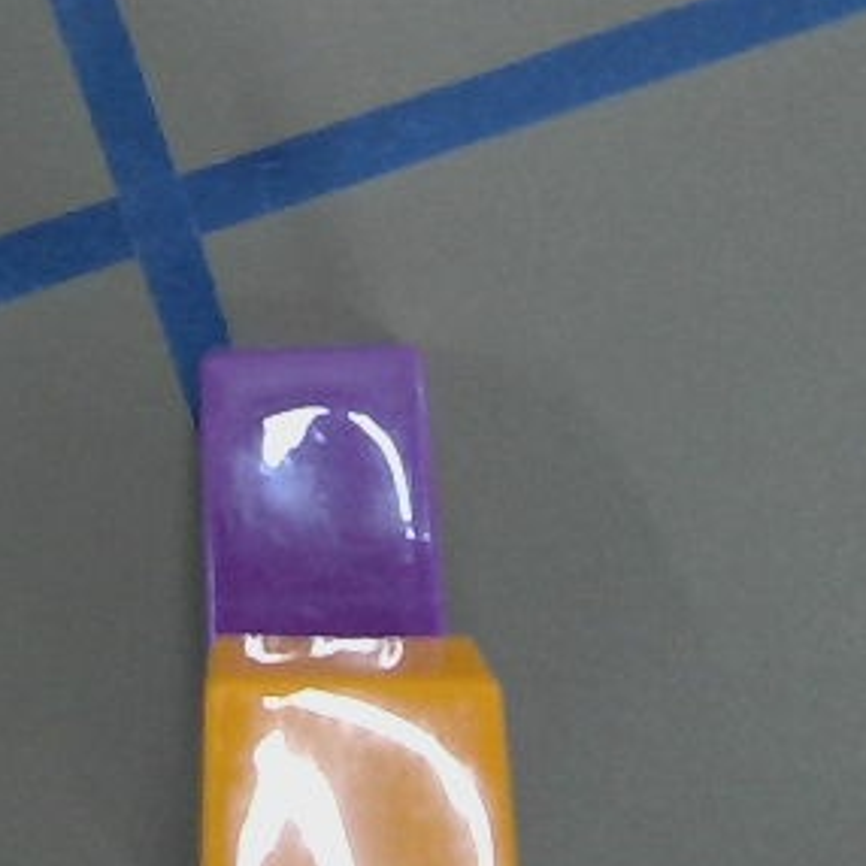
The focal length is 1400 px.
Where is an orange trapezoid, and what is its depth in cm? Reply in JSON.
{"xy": [355, 803], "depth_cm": 14.3}
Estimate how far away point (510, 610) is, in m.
0.22
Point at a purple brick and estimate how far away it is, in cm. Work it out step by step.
Pixel: (316, 492)
Edges: (204, 499), (431, 491)
Size in the image = sqrt((431 - 204)^2 + (499 - 491)^2) = 227 px
Physical size ≈ 3.1 cm
Depth = focal length * physical size / size in the image = 1400 * 3.1 / 227 = 19.1 cm
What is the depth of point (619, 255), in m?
0.22
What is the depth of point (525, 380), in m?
0.22
